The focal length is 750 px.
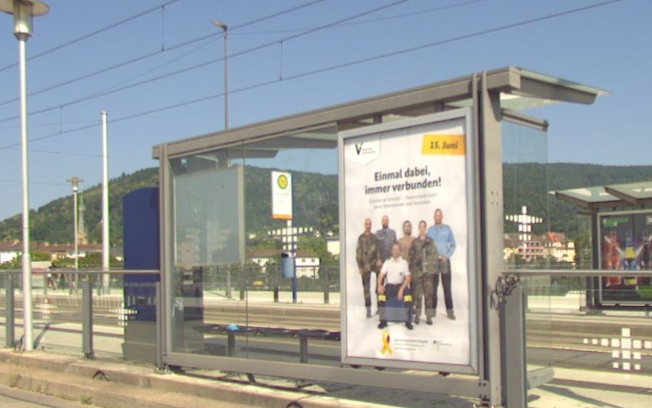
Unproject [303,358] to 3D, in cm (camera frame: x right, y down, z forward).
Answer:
(-26, 175, 861)

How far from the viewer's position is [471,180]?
519 cm

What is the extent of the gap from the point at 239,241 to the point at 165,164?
134 centimetres

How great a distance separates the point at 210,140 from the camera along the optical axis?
7163 mm

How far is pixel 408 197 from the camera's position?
5581 mm

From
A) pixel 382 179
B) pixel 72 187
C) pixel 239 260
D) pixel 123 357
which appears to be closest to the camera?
pixel 382 179

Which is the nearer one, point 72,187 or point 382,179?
point 382,179

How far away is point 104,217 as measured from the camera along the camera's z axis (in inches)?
1605

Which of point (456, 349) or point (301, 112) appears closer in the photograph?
point (456, 349)

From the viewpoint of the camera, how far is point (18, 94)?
9.74m

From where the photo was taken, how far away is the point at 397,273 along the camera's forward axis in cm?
563

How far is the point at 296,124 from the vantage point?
6.38 m

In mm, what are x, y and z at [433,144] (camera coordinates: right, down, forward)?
(775, -418, 5416)

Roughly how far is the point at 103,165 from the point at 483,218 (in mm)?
38317

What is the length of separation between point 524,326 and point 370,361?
11.4 ft

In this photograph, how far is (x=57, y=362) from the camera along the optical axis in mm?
8742

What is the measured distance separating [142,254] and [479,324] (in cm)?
454

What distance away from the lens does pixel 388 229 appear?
5678 millimetres

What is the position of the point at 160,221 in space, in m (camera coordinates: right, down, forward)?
(-1.79, 0.19, 8.16)

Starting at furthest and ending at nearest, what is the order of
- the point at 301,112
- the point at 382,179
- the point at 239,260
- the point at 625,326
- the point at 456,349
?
the point at 239,260
the point at 301,112
the point at 382,179
the point at 456,349
the point at 625,326

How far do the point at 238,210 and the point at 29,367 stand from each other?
4022 mm

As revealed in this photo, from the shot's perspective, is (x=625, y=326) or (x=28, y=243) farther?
(x=28, y=243)

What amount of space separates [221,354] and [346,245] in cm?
387
